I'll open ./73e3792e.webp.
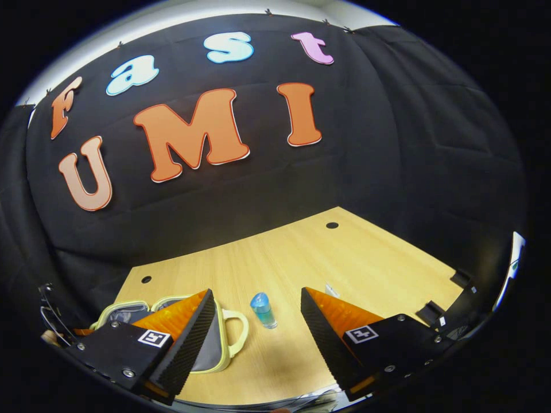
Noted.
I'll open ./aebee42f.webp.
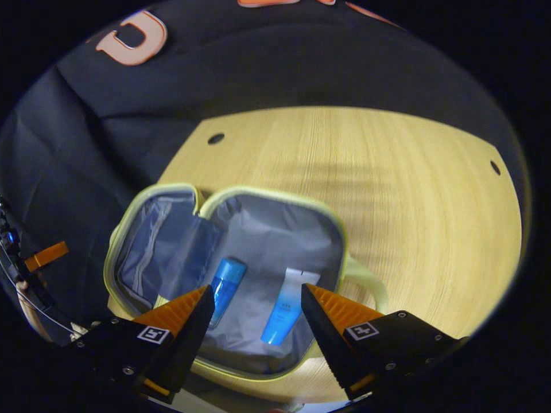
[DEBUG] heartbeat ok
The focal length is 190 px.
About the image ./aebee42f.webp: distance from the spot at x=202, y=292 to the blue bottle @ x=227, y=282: 109 mm
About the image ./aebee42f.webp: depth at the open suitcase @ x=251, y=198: 276 mm
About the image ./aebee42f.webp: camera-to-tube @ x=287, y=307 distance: 195 mm
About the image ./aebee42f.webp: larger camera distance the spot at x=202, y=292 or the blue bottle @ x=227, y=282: The blue bottle @ x=227, y=282
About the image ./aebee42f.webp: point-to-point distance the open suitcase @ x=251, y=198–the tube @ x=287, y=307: 182 mm
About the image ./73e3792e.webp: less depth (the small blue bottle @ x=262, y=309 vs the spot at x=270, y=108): The small blue bottle @ x=262, y=309
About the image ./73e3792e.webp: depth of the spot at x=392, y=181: 795 mm
